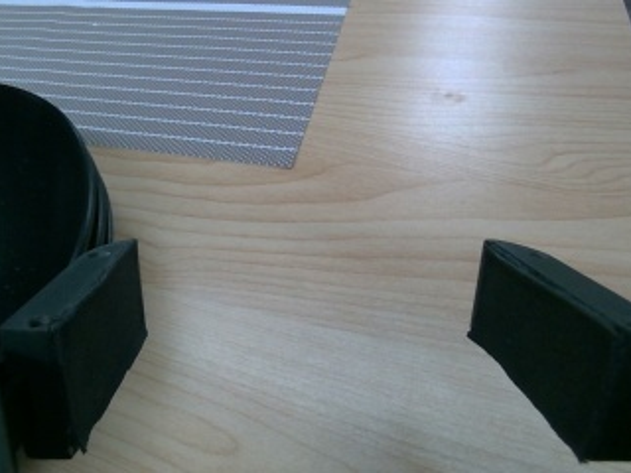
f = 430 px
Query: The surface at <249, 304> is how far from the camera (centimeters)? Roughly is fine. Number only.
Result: 17
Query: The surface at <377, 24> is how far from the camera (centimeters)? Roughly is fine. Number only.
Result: 28
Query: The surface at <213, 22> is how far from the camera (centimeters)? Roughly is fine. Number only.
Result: 30
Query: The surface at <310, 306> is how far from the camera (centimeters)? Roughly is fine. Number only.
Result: 16
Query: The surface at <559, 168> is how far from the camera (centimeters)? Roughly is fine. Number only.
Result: 20
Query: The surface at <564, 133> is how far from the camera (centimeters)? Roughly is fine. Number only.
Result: 22
